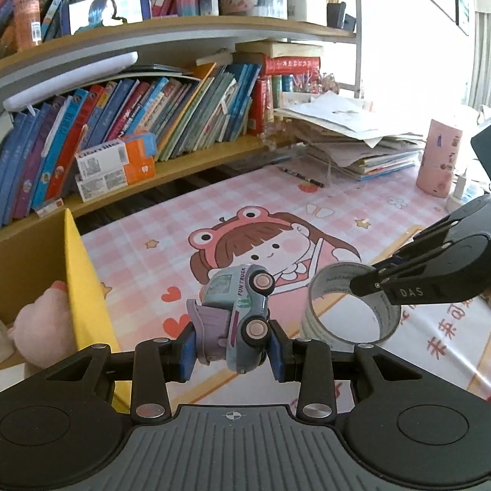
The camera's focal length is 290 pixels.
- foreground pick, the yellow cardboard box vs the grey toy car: the grey toy car
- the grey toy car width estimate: 0.040 meters
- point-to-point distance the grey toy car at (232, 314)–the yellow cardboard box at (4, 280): 0.306 meters
